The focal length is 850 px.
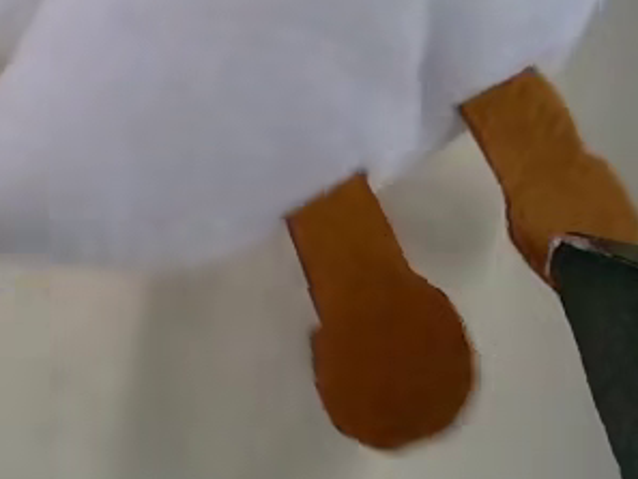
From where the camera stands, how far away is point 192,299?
0.128 metres

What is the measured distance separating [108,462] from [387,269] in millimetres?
54

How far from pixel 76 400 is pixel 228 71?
0.058 metres

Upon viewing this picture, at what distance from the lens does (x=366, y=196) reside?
10.7 centimetres

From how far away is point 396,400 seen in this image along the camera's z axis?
4.69 inches

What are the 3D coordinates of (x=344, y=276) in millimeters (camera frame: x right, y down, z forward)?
(3, 5, 111)

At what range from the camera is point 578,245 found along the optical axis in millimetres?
103

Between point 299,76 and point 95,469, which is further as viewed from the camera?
point 95,469

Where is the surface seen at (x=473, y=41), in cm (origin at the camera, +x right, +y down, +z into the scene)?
(1.9, -2.5, 11.1)

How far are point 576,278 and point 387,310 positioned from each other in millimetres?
24

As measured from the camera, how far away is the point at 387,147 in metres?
0.109

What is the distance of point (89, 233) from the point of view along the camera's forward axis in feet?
0.352

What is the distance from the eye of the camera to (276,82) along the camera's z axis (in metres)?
0.103

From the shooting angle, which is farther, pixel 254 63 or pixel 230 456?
pixel 230 456

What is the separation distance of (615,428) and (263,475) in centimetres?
5.6

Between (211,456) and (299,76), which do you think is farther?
(211,456)

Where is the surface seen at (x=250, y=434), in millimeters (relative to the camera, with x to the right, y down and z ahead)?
(-11, 30, 133)

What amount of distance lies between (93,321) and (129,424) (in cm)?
1.7

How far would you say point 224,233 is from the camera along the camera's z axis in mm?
112

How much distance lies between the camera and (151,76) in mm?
100
